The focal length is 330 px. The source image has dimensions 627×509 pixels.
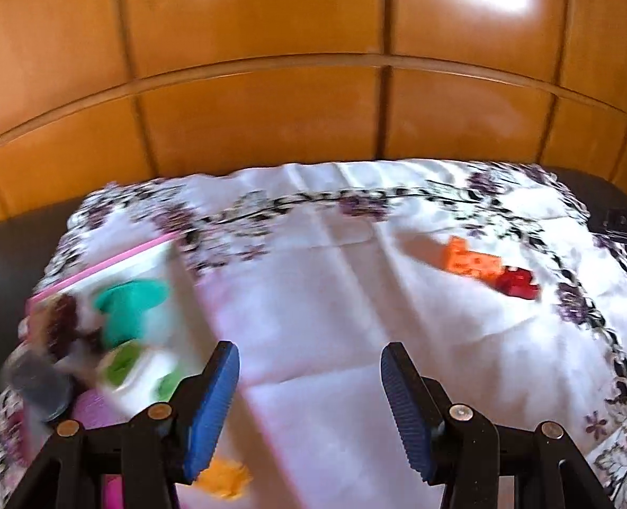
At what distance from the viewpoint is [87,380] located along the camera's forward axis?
0.698 ft

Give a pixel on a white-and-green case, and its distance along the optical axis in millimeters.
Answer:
(137, 372), 172 millimeters

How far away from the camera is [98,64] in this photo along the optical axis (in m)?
0.35

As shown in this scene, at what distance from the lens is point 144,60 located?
36.7cm

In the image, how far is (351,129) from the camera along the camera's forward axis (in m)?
0.50

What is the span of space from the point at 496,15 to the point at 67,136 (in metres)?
0.75

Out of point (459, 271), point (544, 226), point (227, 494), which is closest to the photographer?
point (227, 494)

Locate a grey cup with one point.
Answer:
(39,383)

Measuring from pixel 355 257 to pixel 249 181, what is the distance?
0.645 ft

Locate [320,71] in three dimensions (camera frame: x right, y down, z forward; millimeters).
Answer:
(11, -273, 430)

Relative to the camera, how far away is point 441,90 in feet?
1.53

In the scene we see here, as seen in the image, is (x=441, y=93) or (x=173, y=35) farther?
(x=441, y=93)

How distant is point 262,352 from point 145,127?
0.41 m

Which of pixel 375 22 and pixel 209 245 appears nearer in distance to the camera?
pixel 209 245

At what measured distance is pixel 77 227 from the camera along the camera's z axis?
379 mm

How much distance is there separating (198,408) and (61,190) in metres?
0.61

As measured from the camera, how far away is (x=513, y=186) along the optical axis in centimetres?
44.6

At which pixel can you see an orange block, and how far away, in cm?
[471,261], 30.2 cm

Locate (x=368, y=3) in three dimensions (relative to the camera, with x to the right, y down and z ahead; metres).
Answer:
(0.081, -0.364, 0.363)

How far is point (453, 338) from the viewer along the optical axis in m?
0.25

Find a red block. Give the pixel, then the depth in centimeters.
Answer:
(518,285), 28.2 centimeters
